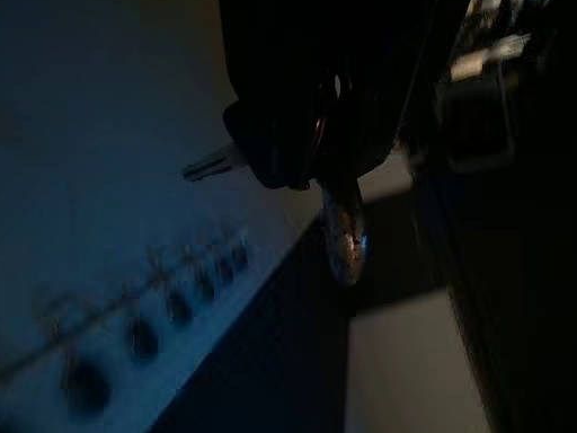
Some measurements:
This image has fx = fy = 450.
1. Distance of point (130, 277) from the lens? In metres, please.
0.239 m
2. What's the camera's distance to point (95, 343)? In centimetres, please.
19.9 cm
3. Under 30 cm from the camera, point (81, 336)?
yes
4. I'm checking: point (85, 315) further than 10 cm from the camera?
yes
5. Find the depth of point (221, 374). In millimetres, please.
300 mm
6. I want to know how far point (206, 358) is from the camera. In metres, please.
0.289 m
